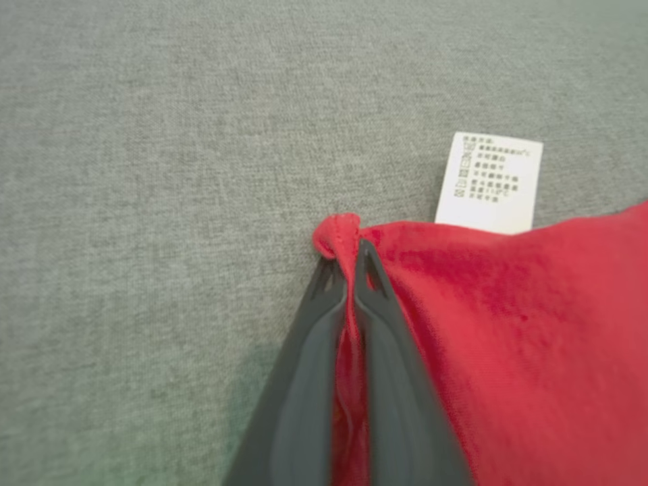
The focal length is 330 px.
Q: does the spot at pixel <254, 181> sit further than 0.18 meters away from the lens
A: nope
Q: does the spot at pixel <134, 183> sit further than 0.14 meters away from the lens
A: nope
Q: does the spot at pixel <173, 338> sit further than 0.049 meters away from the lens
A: yep
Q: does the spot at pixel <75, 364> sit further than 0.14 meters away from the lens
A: nope
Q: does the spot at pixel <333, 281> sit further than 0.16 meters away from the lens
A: nope
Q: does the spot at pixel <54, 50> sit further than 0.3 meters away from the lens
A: nope
